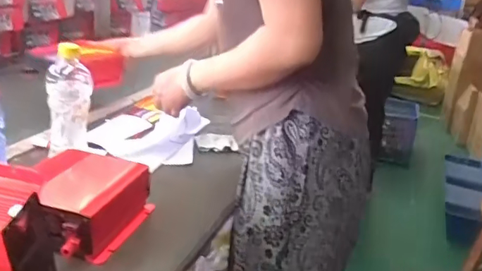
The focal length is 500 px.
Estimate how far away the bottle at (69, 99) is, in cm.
79.5
